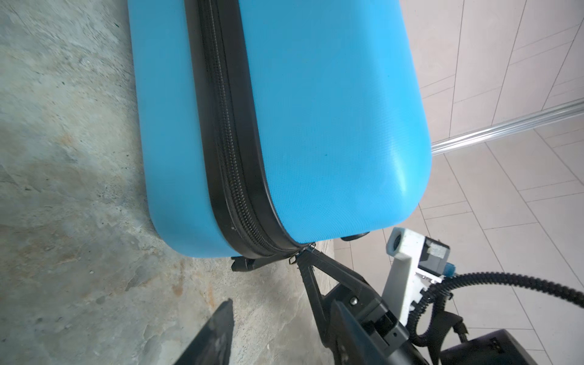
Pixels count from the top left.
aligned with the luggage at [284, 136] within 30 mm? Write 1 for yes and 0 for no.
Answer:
0
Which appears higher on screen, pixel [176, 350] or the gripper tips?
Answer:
The gripper tips.
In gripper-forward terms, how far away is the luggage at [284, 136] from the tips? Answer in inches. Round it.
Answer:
Approximately 2 in.
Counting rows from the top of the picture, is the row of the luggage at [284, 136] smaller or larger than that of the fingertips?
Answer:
Smaller.
